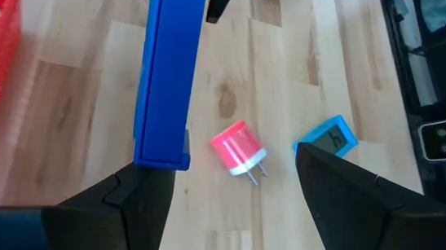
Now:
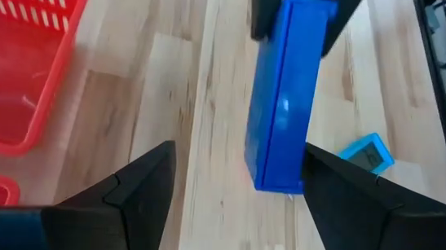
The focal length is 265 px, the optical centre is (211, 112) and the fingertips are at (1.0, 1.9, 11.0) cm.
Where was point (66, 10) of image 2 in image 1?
out of view
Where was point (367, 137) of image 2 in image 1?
[332, 119]
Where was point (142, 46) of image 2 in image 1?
[97, 35]
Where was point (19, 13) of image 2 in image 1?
out of view
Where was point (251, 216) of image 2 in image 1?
[217, 204]
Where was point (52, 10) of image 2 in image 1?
out of view
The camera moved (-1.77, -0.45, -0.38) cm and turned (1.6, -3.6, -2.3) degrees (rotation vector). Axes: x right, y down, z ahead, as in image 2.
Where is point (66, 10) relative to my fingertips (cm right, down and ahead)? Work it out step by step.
In image 1: out of view, so can't triangulate
Depth ≈ 18.5 cm
Right of the camera ≈ -10.3 cm
Down from the camera ≈ -7.2 cm
From the fingertips = (right, down, depth) − fingertips = (-10.3, -7.2, 18.5) − (1.0, 1.9, 11.0) = (-11.3, -9.1, 7.5) cm
Would closing now pinch that exact spot? no
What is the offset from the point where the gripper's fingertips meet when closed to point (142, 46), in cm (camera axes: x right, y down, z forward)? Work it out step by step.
In image 1: (97, 35)
Lens distortion: small
Without the rotation = (97, 35) rotated by (-1.6, 3.6, 2.3) degrees = (120, 41)
Shift in x = 120 − 142 = -22 px
Pixels from centre = 120 − 211 = -91 px
Depth = (focal length × move right − pixels from centre × move ahead) ÷ shift = (265 × (-1.77) − (-91) × (-0.38)) ÷ (-22) = (-469.05 − 34.58) ÷ (-22) = -503.63 ÷ (-22) = 22.9 cm
Right of the camera = (x − centre x) × depth ÷ focal length = (142 − 211) × 22.9 ÷ 265 = -6.0 cm
Down from the camera = (y − centre y) × depth ÷ focal length = (46 − 112) × 22.9 ÷ 265 = -5.7 cm
From the fingertips = (right, down, depth) − fingertips = (-6.0, -5.7, 22.9) − (1.0, 1.9, 11.0) = (-7.0, -7.6, 11.9) cm
Would closing now pinch that exact spot? no
